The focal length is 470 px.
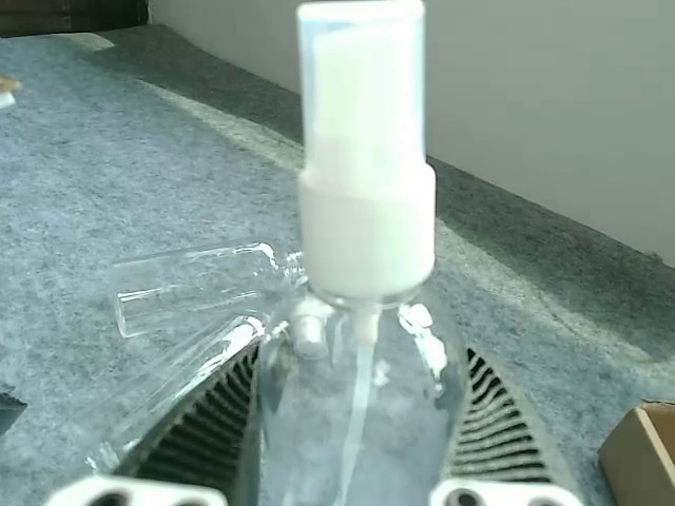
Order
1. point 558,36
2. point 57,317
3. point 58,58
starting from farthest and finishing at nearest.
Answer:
1. point 58,58
2. point 558,36
3. point 57,317

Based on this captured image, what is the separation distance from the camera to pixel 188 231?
331mm

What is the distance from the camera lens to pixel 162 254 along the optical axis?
0.307m

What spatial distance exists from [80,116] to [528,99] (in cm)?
40.3

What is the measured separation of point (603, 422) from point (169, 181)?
0.338 m

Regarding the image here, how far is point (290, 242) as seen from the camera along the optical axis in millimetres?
341

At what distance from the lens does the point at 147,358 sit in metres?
0.243

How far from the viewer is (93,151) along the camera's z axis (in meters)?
0.391

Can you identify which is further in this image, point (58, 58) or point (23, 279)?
point (58, 58)

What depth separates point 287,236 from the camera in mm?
346

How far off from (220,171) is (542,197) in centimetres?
29.5

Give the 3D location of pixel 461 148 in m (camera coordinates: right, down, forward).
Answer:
(0.112, -0.106, 0.478)

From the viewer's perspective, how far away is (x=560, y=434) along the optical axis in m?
0.253

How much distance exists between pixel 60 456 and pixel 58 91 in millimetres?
396

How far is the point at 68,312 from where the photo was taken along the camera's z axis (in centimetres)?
25.7

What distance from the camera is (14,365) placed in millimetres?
228

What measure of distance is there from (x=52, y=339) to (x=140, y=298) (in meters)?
0.048

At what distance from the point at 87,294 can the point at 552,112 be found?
38.3cm

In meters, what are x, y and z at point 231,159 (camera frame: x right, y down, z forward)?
(-0.104, -0.083, 0.420)

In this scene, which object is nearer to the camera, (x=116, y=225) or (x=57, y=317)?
(x=57, y=317)

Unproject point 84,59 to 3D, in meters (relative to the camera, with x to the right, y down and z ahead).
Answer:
(-0.298, -0.219, 0.537)

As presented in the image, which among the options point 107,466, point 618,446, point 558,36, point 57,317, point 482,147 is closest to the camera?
point 107,466

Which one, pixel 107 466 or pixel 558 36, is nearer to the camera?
pixel 107 466
